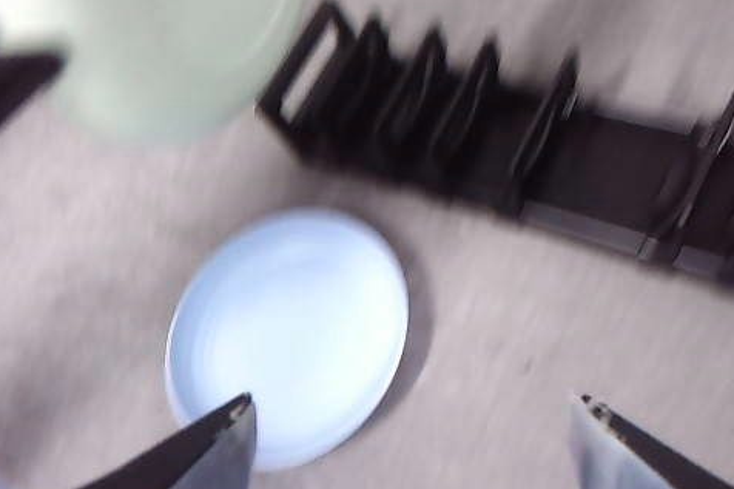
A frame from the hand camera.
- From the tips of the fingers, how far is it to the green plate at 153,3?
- About 10.9 inches straight-line.
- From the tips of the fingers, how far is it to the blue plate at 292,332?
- About 16.8 inches straight-line.
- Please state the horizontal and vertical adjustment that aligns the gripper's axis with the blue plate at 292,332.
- It's 4.1 inches to the left and 6.5 inches down in the gripper's frame.
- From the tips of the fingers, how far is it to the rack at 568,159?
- About 16.8 inches straight-line.
